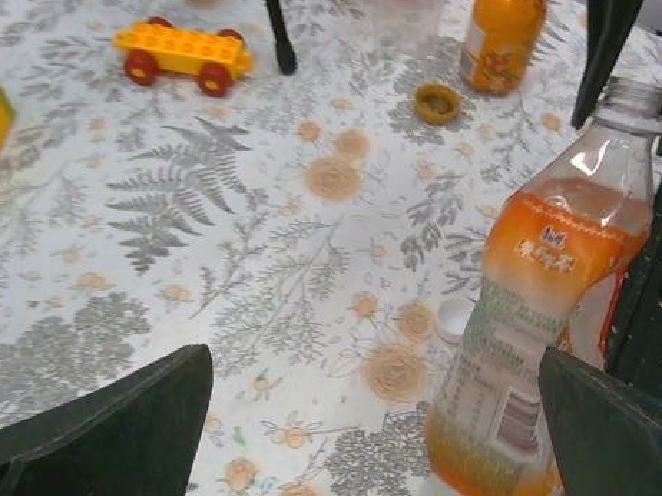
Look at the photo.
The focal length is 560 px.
On a round trip from its current spot to the orange-labelled bottle @ (575, 224) and back, does the gripper's return leg head left in the camera view?
yes
If the orange-labelled bottle @ (575, 224) and the small orange bottle @ (509, 12) were lined up directly in front of the lens without changing how far each is from it, which would be at least partly hidden, the small orange bottle @ (509, 12) or the orange-labelled bottle @ (575, 224)?
the small orange bottle
